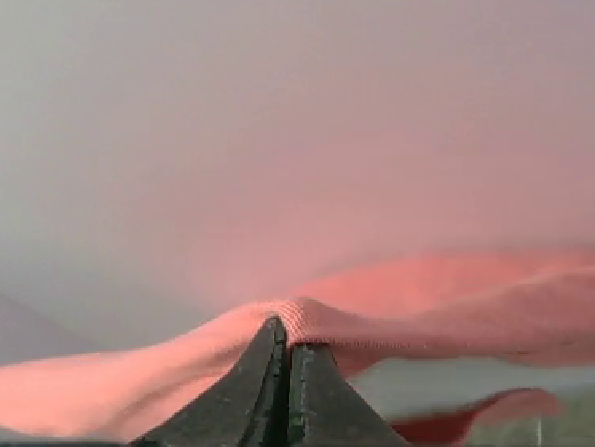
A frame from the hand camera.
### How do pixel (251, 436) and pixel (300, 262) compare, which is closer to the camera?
Pixel (251, 436).

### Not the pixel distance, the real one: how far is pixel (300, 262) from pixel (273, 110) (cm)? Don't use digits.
Twenty centimetres.

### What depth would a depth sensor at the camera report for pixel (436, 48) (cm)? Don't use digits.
Thirty-nine centimetres.

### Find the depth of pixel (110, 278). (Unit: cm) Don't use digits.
Seventy-eight centimetres.

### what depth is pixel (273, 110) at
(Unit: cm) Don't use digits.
Forty-seven centimetres.

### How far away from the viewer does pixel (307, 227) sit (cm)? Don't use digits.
Fifty-seven centimetres.

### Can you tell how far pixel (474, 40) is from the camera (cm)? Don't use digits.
Thirty-eight centimetres.

